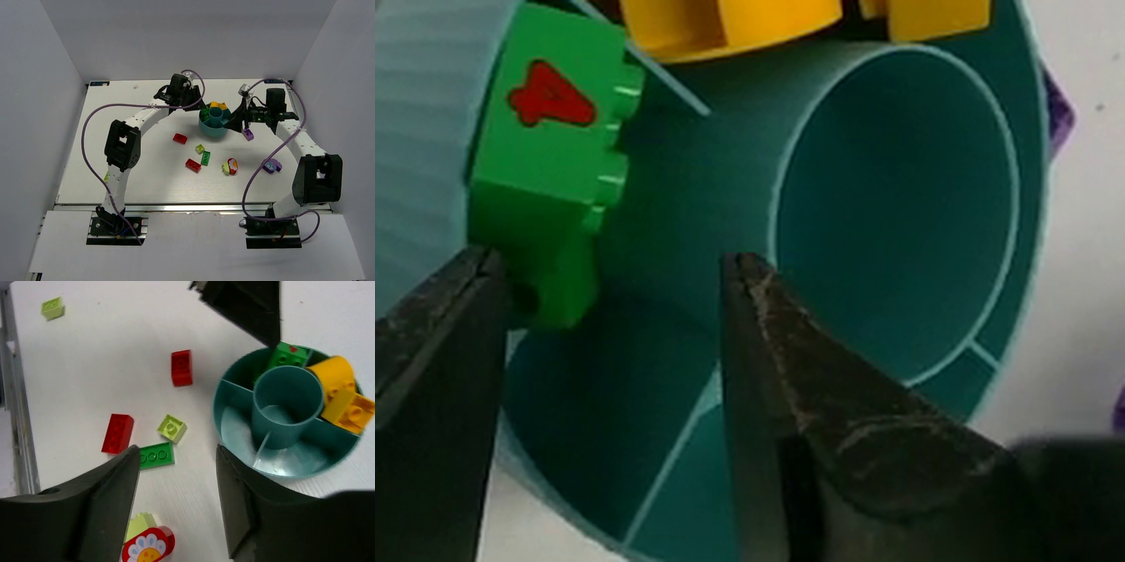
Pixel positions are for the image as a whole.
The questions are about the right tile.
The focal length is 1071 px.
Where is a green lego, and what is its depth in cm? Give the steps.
Position in the image: (547, 153)
Edges: (517, 285), (589, 17)
Size in the image = √((589 - 517)² + (285 - 17)²) = 278 px
Physical size ≈ 4.6 cm
Depth = focal length × physical size / size in the image = 1071 × 4.6 / 278 = 17.7 cm
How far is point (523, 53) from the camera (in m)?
0.168
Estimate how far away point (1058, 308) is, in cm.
41.2
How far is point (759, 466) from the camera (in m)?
0.096
